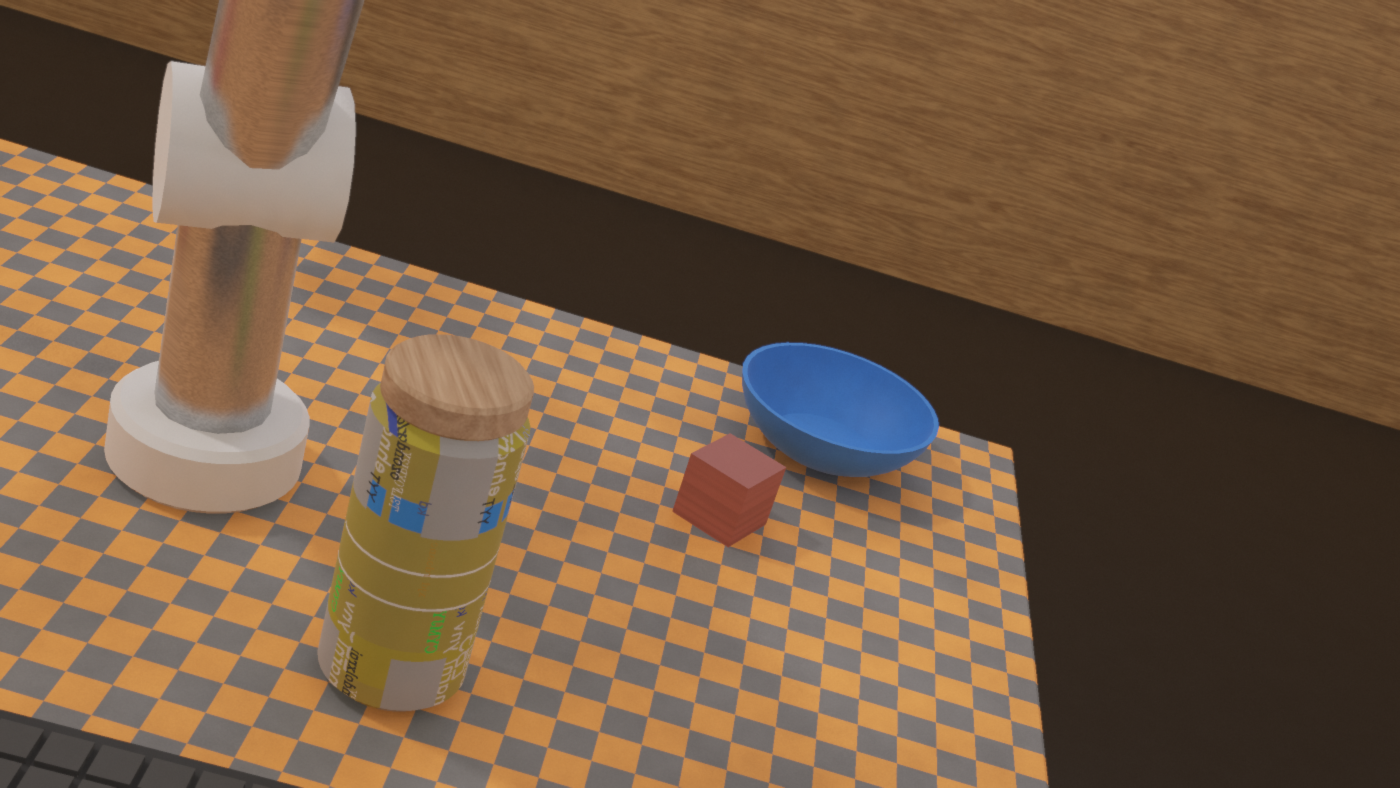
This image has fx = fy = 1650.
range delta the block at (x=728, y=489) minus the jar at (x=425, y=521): 8.7in
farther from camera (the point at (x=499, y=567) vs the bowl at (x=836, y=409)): the bowl at (x=836, y=409)
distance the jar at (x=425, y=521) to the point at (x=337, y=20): 7.8in
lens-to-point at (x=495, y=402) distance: 24.9in
